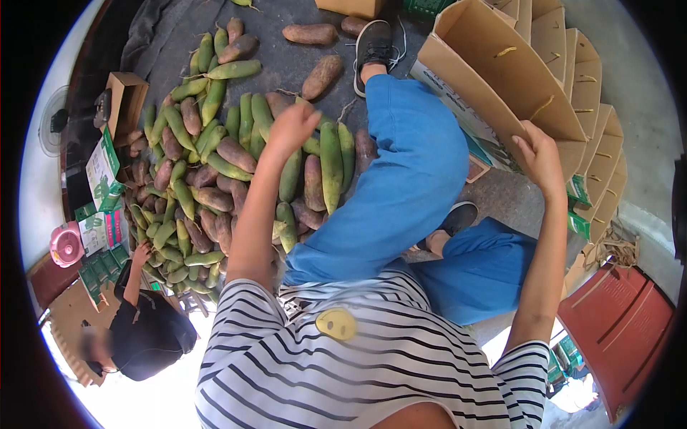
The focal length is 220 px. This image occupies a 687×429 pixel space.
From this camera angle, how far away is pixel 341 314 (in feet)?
0.746

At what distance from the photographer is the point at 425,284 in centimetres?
41.0

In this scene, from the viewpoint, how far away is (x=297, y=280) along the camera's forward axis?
1.289 feet

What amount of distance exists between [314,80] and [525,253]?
0.659 metres

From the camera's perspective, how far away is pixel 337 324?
212 millimetres

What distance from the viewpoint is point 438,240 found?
60.6 centimetres

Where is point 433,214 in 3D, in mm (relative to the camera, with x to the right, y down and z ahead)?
(101, 6, 272)

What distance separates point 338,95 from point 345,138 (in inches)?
5.76

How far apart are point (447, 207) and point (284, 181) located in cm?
48.5

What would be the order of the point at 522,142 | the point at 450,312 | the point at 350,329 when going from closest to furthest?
1. the point at 350,329
2. the point at 522,142
3. the point at 450,312

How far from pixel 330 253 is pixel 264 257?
0.348 ft

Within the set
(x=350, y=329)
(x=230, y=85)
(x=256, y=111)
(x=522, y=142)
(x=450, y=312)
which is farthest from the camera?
(x=230, y=85)

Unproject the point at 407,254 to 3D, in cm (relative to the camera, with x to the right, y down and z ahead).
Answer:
(13.8, 12.2, 57.5)

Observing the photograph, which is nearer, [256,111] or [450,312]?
[450,312]

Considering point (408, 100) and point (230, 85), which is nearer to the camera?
point (408, 100)

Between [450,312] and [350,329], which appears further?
[450,312]

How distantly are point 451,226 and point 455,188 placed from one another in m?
0.417

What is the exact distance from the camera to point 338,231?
1.092ft

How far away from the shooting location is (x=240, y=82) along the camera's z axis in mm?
605

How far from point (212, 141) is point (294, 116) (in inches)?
18.45

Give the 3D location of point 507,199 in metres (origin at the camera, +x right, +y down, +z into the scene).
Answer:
(0.550, -0.036, 0.663)

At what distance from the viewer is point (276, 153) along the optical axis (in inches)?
11.90

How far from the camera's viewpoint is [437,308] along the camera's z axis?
0.396 m
